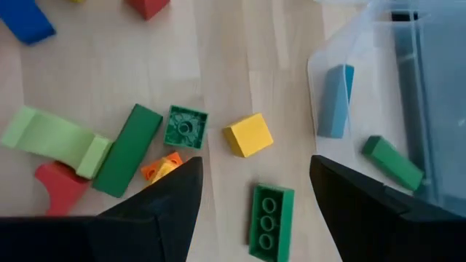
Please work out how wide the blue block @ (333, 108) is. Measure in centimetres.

About 2.5 cm

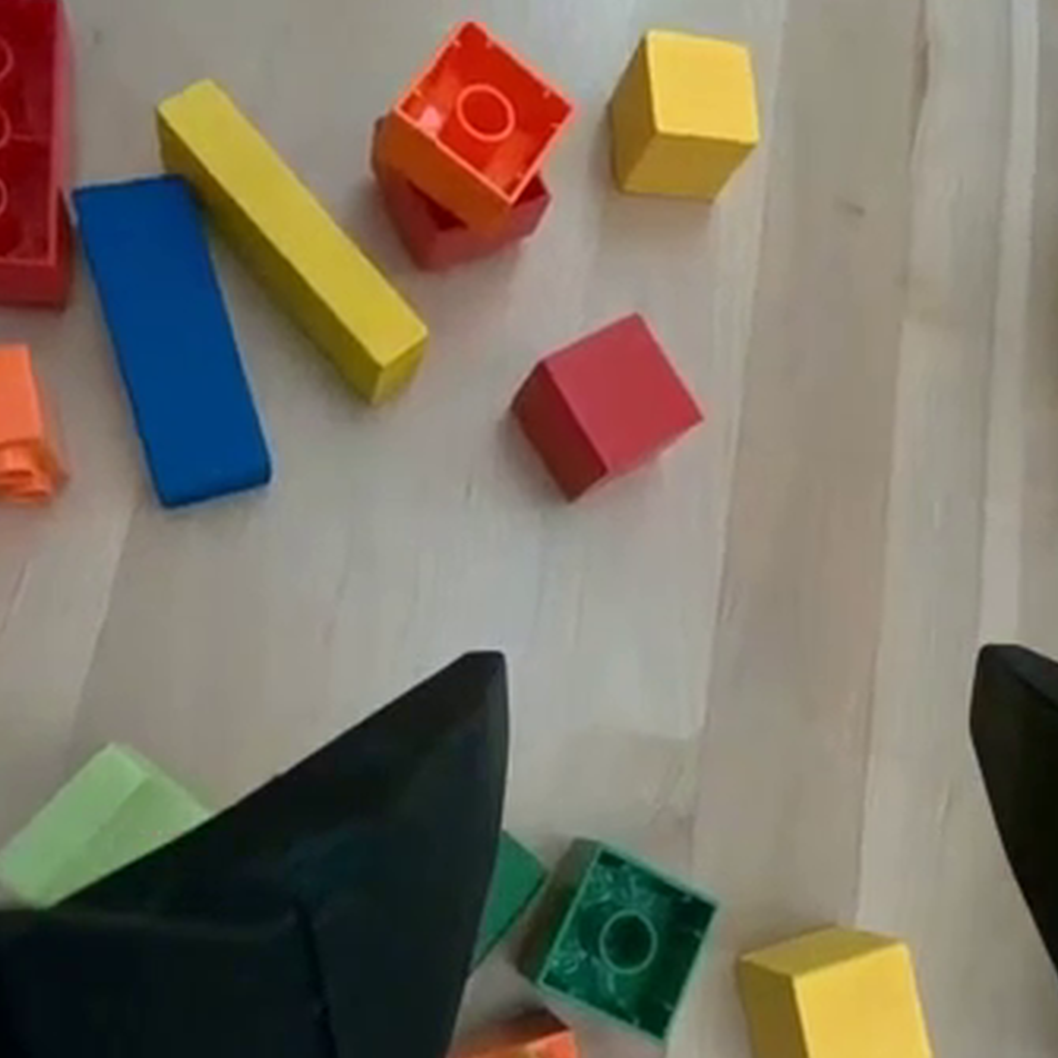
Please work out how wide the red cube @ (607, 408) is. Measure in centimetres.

About 3.8 cm

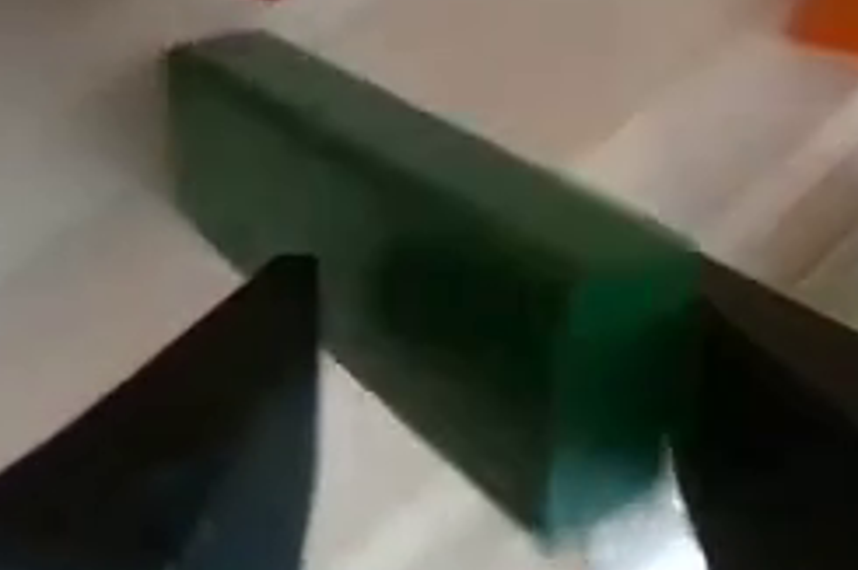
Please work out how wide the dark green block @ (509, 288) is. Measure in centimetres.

About 2.6 cm

